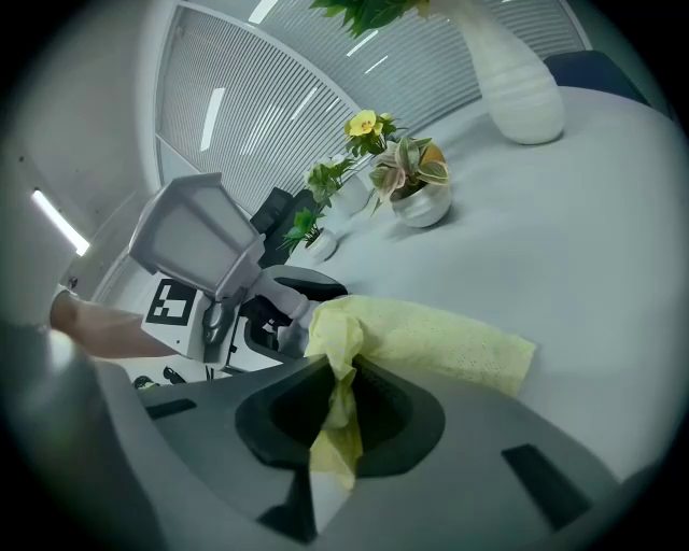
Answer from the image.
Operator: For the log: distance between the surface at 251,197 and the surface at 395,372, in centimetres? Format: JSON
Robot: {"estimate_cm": 138}
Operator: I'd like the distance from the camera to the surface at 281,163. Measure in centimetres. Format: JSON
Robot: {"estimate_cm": 79}
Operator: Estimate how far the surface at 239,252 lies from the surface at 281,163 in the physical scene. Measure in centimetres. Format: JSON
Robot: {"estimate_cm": 99}
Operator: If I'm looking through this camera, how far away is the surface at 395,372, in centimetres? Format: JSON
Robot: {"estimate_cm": 7}
